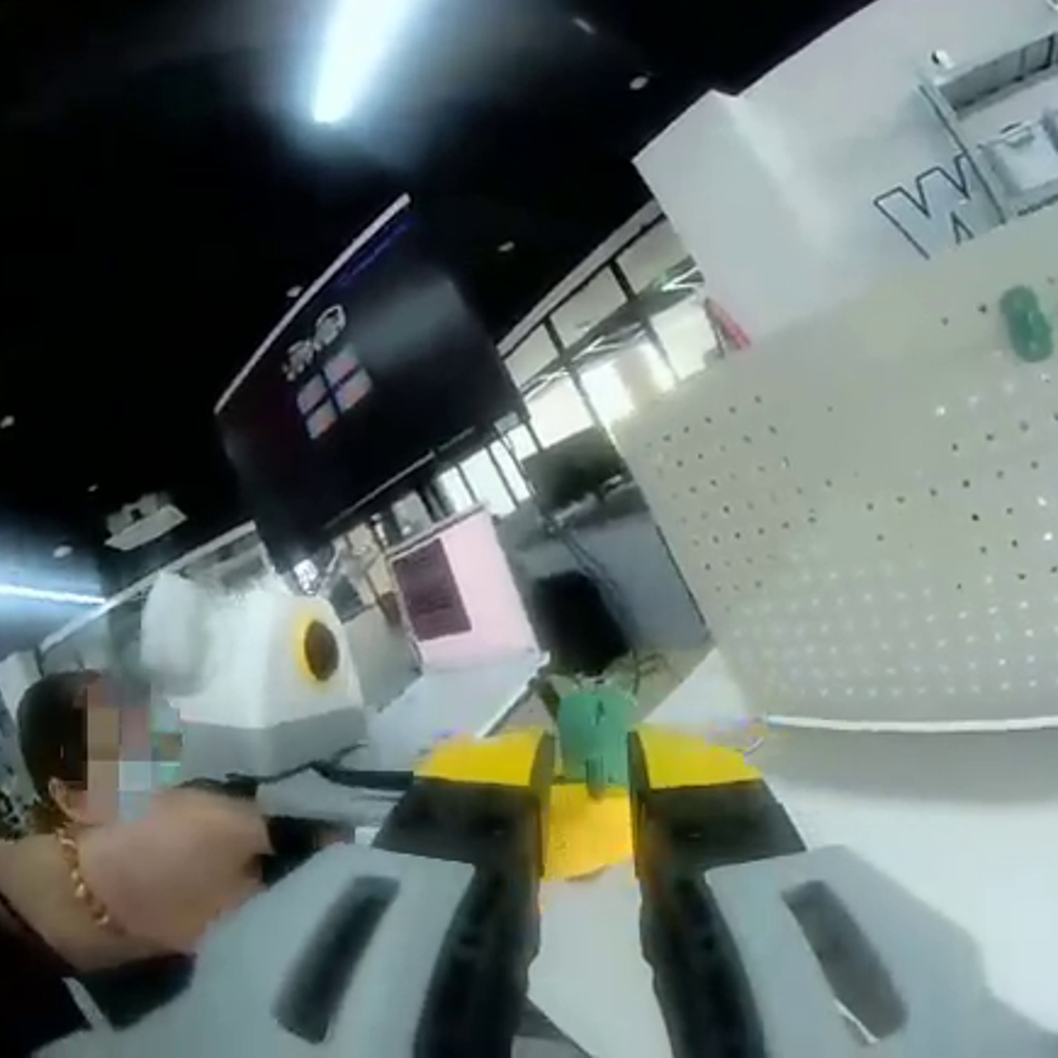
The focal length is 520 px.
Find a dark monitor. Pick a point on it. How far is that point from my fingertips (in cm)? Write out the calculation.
Where the fingertips would meet: at (626, 698), depth ≈ 12.8 cm
Dark monitor: at (575, 468), depth ≈ 321.4 cm
Forward = object depth − fingertip depth = 321.4 − 12.8 = 308.6 cm
Right of the fingertips ≈ -6.3 cm
Down from the fingertips ≈ -17.9 cm
Straight-line distance = √(forward² + right² + down²) = √(308.6² + (-6.3)² + (-17.9)²) = 309.2 cm
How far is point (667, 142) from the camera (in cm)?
249.3
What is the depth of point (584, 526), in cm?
286.8
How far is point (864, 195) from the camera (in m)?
2.056
